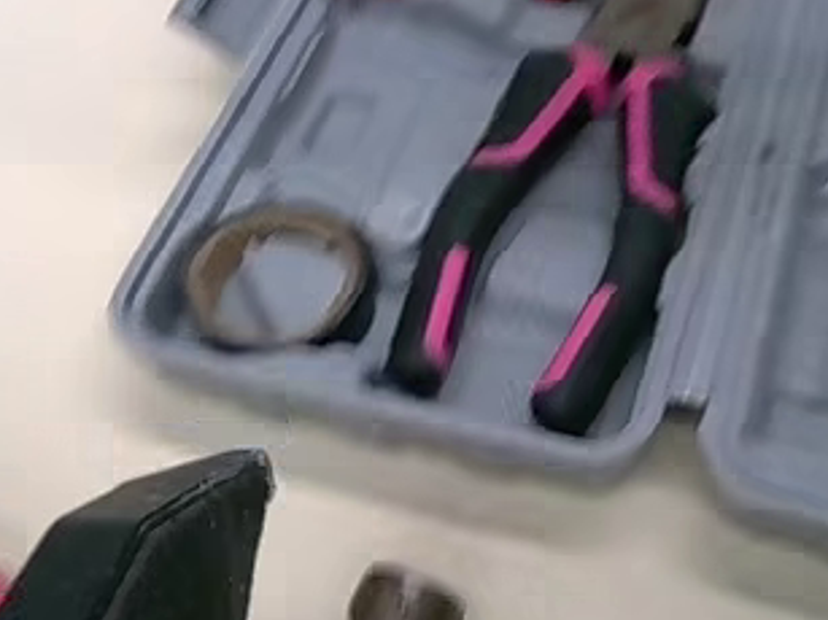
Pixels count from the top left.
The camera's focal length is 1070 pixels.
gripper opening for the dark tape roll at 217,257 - 4.1 cm
